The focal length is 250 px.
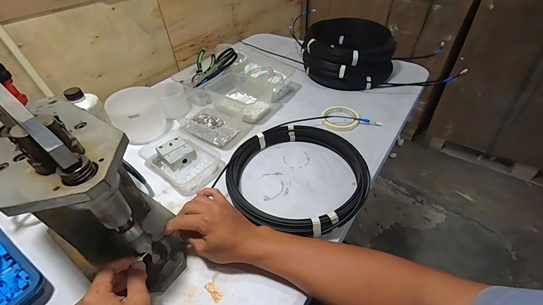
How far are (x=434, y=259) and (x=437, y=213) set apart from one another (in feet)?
0.785

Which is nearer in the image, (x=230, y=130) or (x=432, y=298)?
(x=432, y=298)

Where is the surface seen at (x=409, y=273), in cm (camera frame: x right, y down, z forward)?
(17.4, 15.3, 31.8)

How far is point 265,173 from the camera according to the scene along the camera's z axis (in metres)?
0.558

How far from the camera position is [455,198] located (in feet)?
4.299

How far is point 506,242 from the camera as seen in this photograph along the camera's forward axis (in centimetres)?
111.2

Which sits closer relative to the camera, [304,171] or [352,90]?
[304,171]

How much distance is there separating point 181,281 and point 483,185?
1543mm

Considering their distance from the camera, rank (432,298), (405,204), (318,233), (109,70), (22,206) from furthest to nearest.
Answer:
(405,204)
(109,70)
(318,233)
(432,298)
(22,206)

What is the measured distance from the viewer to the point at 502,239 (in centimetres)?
112.0

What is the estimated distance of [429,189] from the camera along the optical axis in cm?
133.5

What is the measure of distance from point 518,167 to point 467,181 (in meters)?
0.278

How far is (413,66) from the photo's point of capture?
0.845m

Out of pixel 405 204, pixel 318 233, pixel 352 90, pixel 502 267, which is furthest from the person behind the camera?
pixel 405 204

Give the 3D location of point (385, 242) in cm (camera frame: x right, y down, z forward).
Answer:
(51.9, 40.8, 114.6)

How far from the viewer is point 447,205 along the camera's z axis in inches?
49.44

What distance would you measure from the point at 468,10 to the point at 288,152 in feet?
3.519

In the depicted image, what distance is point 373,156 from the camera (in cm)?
56.7

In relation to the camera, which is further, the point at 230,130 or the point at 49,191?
the point at 230,130

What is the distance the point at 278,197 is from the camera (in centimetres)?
50.6

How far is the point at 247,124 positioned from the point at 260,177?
0.190 metres

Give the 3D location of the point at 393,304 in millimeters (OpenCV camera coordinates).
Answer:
(148, 185, 306)

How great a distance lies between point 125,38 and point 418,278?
1005 mm
